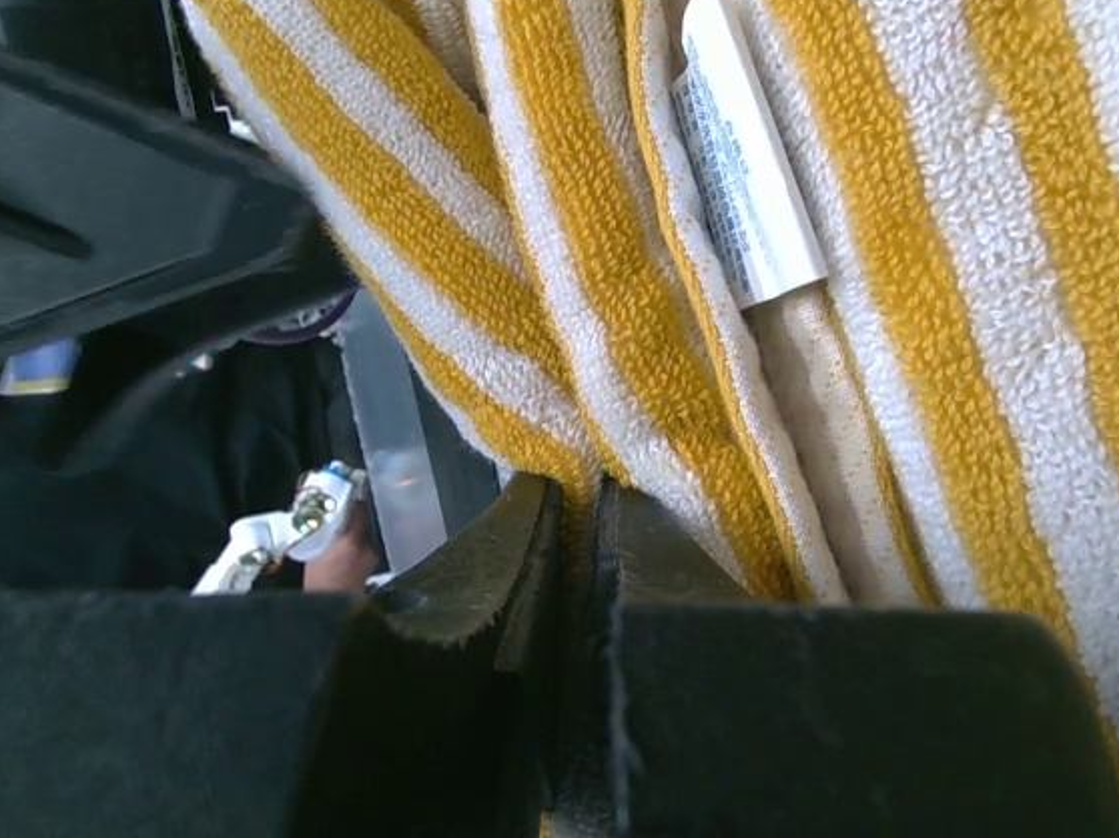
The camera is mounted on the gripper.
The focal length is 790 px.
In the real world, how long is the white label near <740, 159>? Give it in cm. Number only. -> 4.0
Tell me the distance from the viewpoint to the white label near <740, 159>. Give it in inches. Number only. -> 4.1
